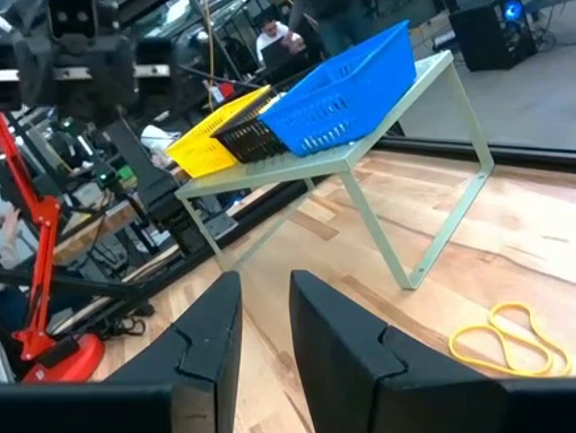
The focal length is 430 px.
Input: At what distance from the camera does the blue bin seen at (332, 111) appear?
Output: 386 millimetres
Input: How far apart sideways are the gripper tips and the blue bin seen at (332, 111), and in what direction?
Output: Right by 76 millimetres
